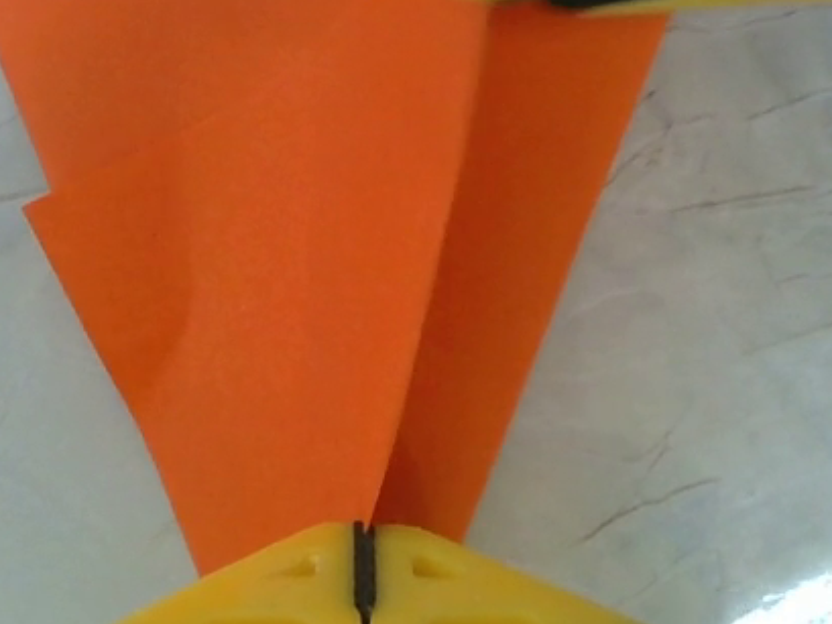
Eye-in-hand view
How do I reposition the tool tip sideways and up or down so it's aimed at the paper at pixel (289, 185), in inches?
0.4 inches left / 1.4 inches up
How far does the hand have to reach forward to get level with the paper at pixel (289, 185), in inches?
1.3 inches
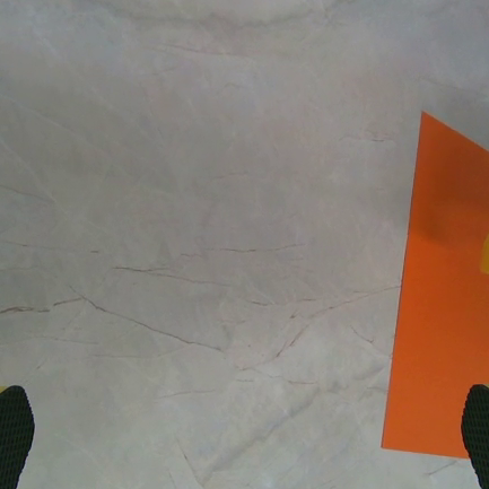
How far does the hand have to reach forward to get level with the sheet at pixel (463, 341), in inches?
5.4 inches
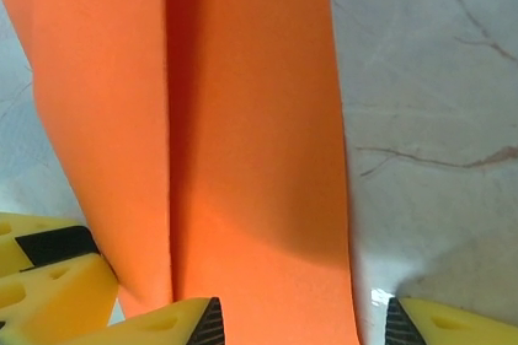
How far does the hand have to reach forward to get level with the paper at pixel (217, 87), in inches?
0.7 inches
